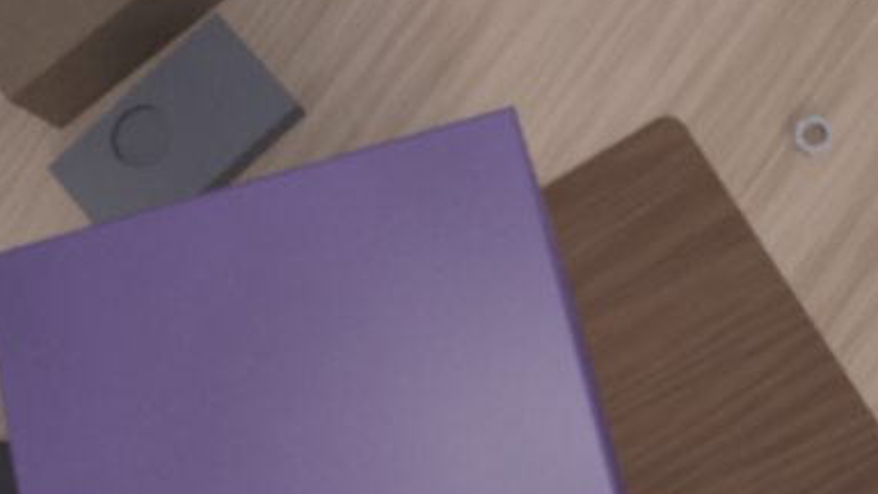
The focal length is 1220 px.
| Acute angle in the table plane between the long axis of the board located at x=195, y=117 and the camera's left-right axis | 41° |
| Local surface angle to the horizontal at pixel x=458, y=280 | 0° |
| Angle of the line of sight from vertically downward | 12° |
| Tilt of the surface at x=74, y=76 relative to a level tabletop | 90° |
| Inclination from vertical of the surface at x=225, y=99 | 90° |
